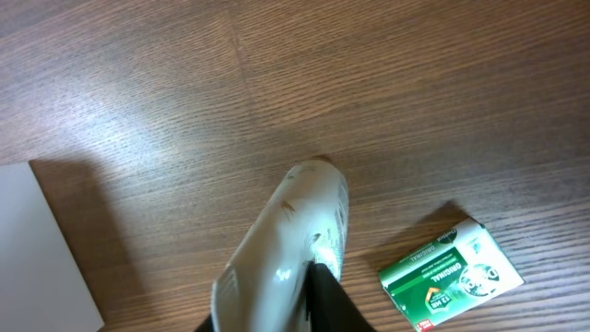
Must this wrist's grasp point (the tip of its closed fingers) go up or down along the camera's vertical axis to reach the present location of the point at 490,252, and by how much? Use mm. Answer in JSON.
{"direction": "down", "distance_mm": 28}

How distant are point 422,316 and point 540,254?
10.6 cm

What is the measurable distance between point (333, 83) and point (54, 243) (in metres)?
0.303

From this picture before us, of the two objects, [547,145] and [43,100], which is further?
[43,100]

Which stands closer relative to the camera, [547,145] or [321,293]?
[321,293]

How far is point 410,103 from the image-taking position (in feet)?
0.752

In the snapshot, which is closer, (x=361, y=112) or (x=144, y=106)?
(x=361, y=112)

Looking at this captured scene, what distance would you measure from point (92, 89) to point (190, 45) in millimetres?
103

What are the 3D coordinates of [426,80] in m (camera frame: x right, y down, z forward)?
(0.101, -0.064, 0.225)

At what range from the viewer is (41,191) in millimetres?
292

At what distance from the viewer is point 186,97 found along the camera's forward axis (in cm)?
25.5

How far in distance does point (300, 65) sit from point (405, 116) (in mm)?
91

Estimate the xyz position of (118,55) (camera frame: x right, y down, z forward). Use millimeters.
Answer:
(-151, -95, 258)

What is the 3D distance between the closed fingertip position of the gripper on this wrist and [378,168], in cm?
16.6

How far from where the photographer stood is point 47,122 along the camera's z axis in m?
0.280

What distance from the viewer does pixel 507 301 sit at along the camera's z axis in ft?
0.805

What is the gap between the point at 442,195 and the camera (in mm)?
238

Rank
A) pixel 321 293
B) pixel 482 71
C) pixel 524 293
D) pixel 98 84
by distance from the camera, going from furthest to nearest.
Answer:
pixel 98 84
pixel 524 293
pixel 482 71
pixel 321 293

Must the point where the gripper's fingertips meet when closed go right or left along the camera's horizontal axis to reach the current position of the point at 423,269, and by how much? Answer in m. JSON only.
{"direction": "right", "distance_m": 0.100}

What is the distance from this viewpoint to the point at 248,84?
24.5 cm

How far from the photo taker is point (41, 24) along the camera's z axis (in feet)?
0.865

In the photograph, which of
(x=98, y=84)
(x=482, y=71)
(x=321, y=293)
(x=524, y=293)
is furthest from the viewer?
(x=98, y=84)

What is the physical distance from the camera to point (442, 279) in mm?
223

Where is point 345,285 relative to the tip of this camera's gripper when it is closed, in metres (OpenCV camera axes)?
(0.047, 0.072, 0.170)

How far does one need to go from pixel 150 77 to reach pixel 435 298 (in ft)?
0.963

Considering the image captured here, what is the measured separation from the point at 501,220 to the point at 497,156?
52 mm

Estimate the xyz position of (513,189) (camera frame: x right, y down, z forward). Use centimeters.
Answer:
(17.1, 1.9, 22.9)
